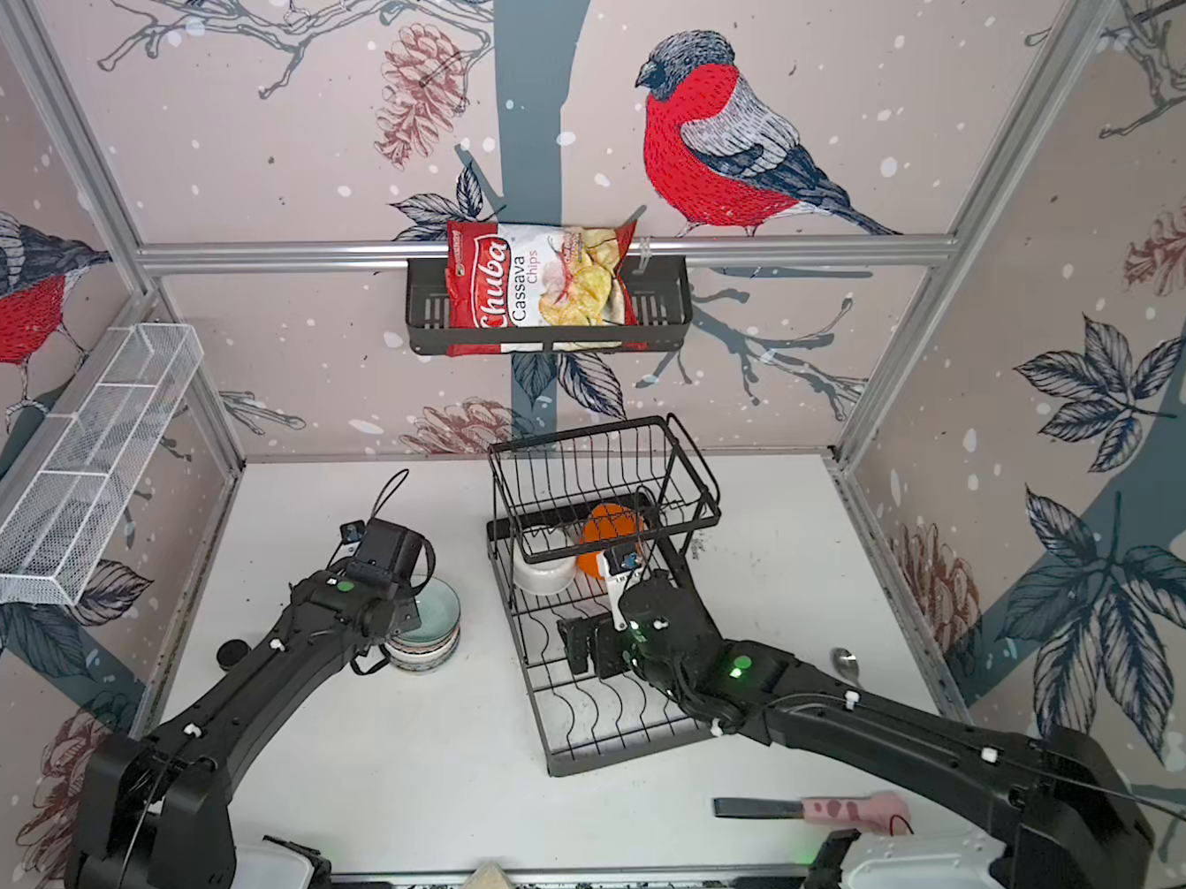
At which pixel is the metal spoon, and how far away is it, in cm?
(846, 662), 94.1 cm
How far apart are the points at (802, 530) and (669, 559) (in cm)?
26.9
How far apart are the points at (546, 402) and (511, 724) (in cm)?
58.4
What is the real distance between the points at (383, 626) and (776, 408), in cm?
90.0
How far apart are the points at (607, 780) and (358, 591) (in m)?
0.46
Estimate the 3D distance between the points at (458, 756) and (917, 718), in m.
0.56
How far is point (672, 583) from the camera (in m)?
1.02
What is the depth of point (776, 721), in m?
0.55
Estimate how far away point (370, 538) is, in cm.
67.4
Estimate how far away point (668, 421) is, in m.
0.93
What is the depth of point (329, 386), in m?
1.16
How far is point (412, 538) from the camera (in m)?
0.69
